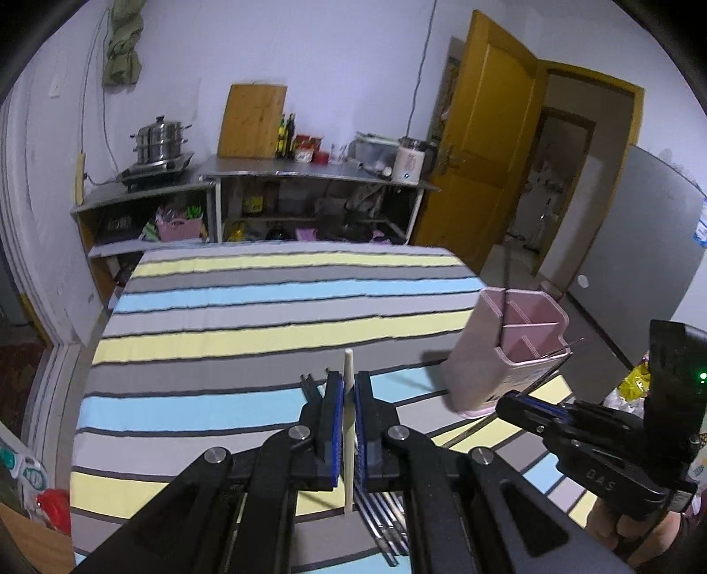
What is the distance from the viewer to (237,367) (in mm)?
314

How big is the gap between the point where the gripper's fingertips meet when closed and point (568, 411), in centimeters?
17.3

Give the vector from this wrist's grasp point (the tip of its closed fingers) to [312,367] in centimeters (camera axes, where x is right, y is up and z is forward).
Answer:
(-4.8, -4.1, 20.8)

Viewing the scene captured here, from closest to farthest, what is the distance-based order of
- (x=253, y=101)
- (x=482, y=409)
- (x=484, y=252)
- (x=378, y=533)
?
(x=378, y=533)
(x=482, y=409)
(x=253, y=101)
(x=484, y=252)

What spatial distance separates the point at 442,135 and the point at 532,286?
6.371 ft

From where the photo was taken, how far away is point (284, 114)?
1195 mm

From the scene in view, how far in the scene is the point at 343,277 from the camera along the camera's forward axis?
1.676 feet

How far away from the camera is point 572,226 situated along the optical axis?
6.795 feet

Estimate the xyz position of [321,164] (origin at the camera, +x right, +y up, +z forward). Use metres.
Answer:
(-0.148, 0.763, 1.294)

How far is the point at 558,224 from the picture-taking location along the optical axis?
224.4cm

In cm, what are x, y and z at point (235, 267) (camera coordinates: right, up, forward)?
(-21.5, 7.6, 47.4)

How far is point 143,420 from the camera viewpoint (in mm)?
222

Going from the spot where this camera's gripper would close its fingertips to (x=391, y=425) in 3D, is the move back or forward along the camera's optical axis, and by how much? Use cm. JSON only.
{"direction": "back", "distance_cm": 4.6}

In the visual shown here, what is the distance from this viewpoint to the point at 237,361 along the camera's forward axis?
0.321 m

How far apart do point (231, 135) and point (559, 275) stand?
324.2 cm

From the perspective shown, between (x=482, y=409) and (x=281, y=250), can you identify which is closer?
(x=482, y=409)

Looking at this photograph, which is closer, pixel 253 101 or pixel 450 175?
pixel 253 101

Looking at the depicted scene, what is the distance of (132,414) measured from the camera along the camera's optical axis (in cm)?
22.1

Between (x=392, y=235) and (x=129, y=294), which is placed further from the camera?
(x=392, y=235)

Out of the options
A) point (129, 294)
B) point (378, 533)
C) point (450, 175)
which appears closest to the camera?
point (378, 533)

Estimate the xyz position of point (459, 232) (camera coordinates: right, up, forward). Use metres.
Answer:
(0.765, 0.535, 1.738)

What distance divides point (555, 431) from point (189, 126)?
149.5cm

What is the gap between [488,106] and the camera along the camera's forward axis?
1.125 meters

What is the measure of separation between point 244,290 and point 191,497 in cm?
41.2

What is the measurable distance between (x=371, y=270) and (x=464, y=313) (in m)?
0.207

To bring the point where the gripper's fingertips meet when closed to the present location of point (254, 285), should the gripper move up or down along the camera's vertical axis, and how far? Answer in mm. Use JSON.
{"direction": "up", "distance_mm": 74}

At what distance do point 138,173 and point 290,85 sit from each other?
0.924 meters
